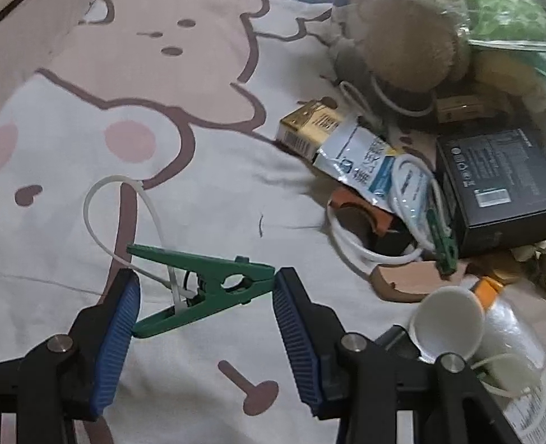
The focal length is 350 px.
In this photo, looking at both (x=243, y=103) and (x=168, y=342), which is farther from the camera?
(x=243, y=103)

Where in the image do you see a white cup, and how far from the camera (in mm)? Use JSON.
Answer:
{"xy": [450, 325], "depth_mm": 186}

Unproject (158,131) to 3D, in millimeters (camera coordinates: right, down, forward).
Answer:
(-93, -75, 265)

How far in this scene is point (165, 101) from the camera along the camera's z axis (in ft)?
0.94

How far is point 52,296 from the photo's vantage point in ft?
0.55

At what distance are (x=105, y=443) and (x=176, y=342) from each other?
0.07m

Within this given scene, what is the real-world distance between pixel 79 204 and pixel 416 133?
32.6cm

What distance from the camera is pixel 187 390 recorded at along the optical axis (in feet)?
0.53

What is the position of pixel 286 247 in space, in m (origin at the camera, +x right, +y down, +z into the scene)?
(0.009, 0.017, 0.233)

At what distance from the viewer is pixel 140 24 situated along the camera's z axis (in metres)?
0.37

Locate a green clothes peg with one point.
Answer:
[223,288]

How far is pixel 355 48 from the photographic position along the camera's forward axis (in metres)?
0.37

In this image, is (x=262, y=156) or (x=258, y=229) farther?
(x=262, y=156)

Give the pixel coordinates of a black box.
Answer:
(504,187)

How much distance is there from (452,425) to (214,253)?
18.0 centimetres

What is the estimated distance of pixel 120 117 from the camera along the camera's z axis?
0.26 meters

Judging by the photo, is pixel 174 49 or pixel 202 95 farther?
pixel 174 49

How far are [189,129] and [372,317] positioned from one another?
0.668ft

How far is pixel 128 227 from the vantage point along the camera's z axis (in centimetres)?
21.0

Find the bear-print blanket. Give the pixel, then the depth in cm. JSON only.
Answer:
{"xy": [95, 120], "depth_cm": 25.0}

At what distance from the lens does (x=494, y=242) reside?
0.760 ft
